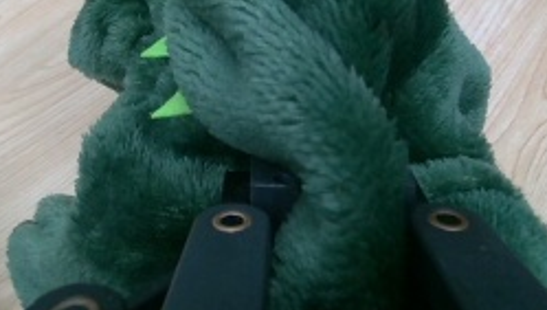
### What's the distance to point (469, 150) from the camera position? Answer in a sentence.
Seen from the camera, point (469, 150) lies at a depth of 4.0 inches.

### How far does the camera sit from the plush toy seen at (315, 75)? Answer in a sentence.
By my estimate, the plush toy seen at (315, 75) is 2.6 inches from the camera.

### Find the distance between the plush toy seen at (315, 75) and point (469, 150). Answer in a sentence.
The actual distance between the plush toy seen at (315, 75) and point (469, 150) is close to 2.0 inches.

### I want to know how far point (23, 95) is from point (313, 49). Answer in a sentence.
Point (313, 49) lies at a distance from point (23, 95) of about 9.9 inches.

